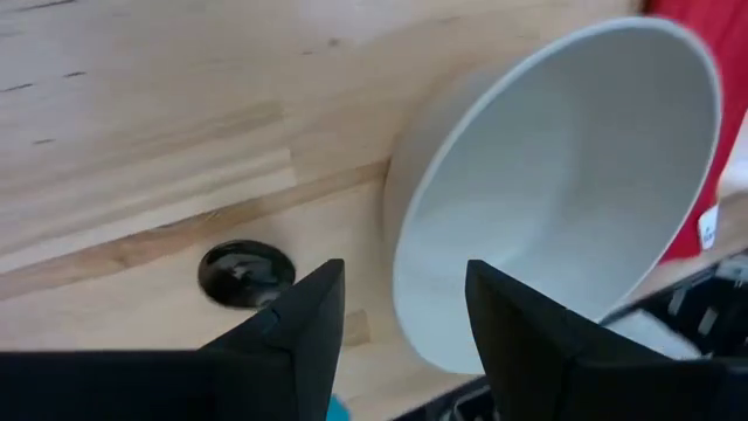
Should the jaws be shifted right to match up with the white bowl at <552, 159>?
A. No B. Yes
B. Yes
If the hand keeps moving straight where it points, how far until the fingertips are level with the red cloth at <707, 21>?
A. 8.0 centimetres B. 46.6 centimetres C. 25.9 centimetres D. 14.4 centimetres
D. 14.4 centimetres
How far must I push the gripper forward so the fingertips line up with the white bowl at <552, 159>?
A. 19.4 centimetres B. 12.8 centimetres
B. 12.8 centimetres
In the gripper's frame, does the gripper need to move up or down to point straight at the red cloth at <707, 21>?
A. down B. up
B. up
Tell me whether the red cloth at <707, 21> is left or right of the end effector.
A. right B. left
A. right
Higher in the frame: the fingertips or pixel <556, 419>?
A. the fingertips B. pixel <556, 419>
A. the fingertips
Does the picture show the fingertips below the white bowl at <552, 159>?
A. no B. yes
B. yes
